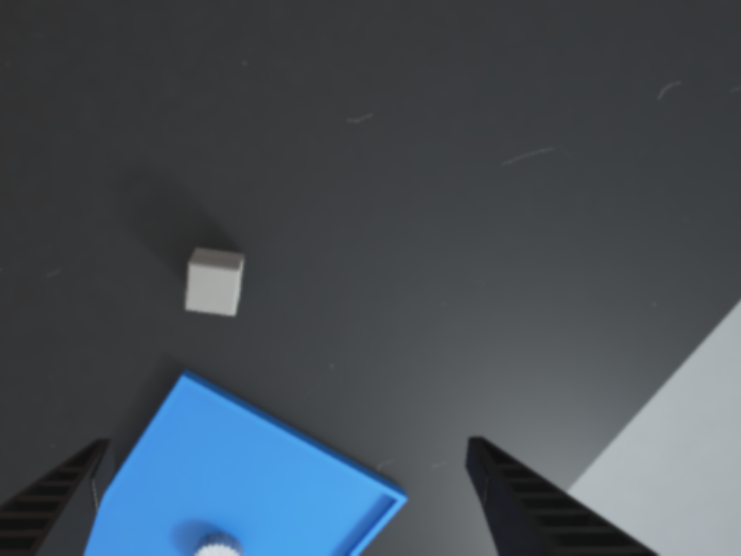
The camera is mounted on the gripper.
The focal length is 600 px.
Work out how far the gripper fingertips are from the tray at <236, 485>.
37.7 centimetres.
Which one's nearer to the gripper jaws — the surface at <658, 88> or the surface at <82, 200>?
The surface at <82, 200>.
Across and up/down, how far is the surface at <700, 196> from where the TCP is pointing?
29.5 centimetres to the right and 1.1 centimetres up.
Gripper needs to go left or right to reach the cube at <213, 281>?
Left.
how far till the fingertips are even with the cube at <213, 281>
24.8 centimetres.
